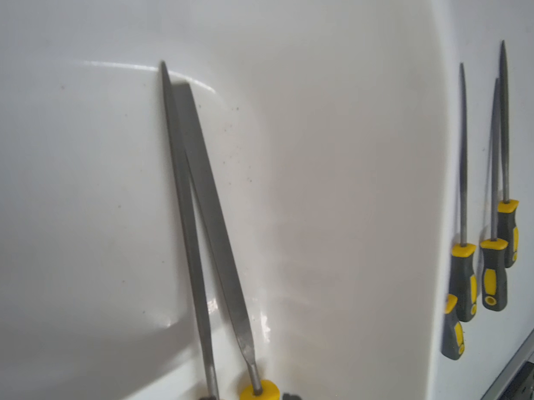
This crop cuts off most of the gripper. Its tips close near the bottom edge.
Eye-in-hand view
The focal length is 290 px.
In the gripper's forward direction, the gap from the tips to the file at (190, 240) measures 2.9 cm.
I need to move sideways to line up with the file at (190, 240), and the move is 1.3 cm left.
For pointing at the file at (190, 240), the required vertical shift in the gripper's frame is up.
